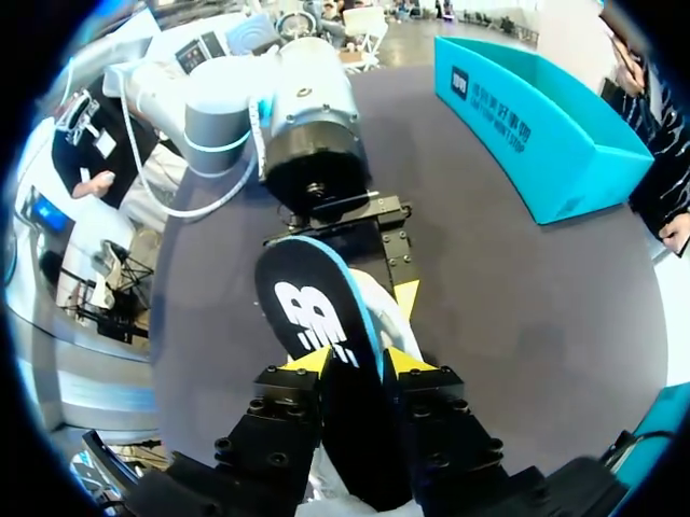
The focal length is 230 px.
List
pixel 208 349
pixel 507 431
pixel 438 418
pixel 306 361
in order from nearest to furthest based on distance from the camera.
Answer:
1. pixel 438 418
2. pixel 306 361
3. pixel 507 431
4. pixel 208 349

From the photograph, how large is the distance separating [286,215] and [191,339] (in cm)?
22.7

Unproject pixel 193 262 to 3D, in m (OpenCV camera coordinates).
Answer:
(-0.271, -0.005, 0.297)

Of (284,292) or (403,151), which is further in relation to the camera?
(403,151)

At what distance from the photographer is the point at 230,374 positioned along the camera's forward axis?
8.58 inches

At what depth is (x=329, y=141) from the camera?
0.12m

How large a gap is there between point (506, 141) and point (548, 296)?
0.21 meters

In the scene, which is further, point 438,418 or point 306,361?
point 306,361

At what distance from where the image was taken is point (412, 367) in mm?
91

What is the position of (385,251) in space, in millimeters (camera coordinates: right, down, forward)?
(20, -11, 182)

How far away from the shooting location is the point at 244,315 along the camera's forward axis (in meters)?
0.24

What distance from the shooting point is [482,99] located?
0.23 metres

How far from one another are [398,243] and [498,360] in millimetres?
153

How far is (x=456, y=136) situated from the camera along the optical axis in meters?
0.30

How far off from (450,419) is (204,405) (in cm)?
30.9

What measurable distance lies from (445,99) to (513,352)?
17.50 inches

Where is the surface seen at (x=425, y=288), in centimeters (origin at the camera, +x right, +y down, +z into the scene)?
(6.6, 2.3, 22.2)

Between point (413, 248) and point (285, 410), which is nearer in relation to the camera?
point (285, 410)

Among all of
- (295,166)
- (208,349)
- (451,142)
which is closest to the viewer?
(295,166)

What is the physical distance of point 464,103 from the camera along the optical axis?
0.935 feet

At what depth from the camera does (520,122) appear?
0.18 metres

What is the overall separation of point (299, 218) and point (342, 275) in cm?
11.6

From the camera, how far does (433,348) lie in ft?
0.65
